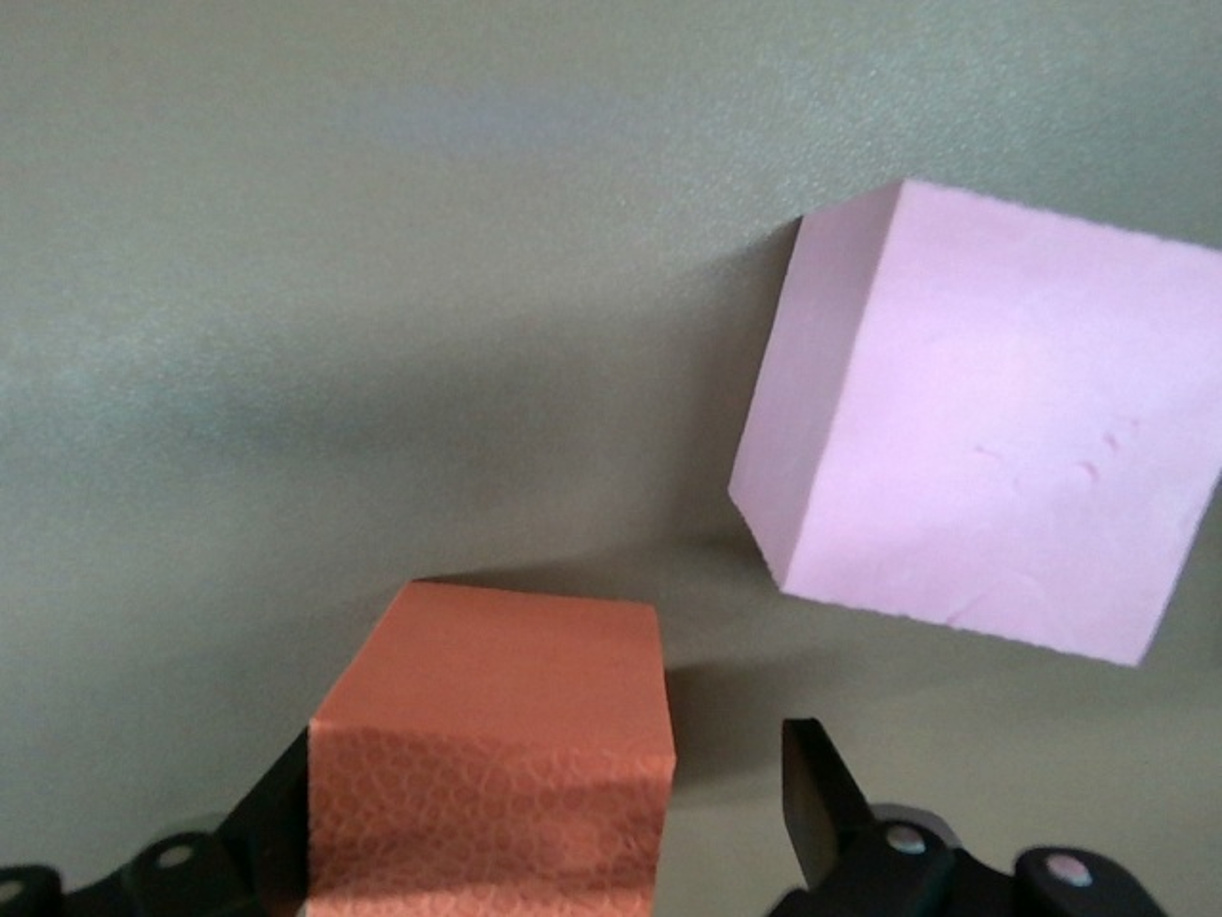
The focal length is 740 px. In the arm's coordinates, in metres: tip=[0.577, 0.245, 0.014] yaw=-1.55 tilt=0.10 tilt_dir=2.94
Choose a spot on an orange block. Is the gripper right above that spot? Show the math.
Orange block: at (493, 749)
Spot straight below the gripper: (567, 730)
Error right in the picture ≈ -0.007 m
Error up in the picture ≈ 0.024 m, after correcting for the viewing angle (in raw pixels, the point is below the landing spot)
Picture right, in the arm's axes = (cos(yaw), sin(yaw)) = (cos(-1.55), sin(-1.55)) = (0.021, -1.000)
Picture up, in the arm's axes = (-sin(yaw), cos(yaw)) = (1.000, 0.021)
Move = error right × picture right + error up × picture up = -0.007 × (0.021, -1.000) + 0.024 × (1.000, 0.021) = (0.024, 0.008) m
New position = tip + move = (0.577, 0.245) + (0.024, 0.008) = (0.601, 0.253) m
Length of the move = √(0.024² + 0.008²) = 0.025 m
Lined up (within 0.02 m)? 0.025 ≥ 0.02, so no
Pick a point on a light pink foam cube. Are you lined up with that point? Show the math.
Light pink foam cube: at (982, 447)
Spot straight below the gripper: (567, 730)
Error right in the picture ≈ 0.065 m
Error up in the picture ≈ 0.072 m
Picture right, in the arm's axes = (cos(yaw), sin(yaw)) = (cos(-1.55), sin(-1.55)) = (0.021, -1.000)
Picture up, in the arm's axes = (-sin(yaw), cos(yaw)) = (1.000, 0.021)
Move = error right × picture right + error up × picture up = 0.065 × (0.021, -1.000) + 0.072 × (1.000, 0.021) = (0.073, -0.063) m
New position = tip + move = (0.577, 0.245) + (0.073, -0.063) = (0.650, 0.182) m
Length of the move = √(0.073² + (-0.063)²) = 0.096 m
Lined up (within 0.02 m)? 0.096 ≥ 0.02, so no
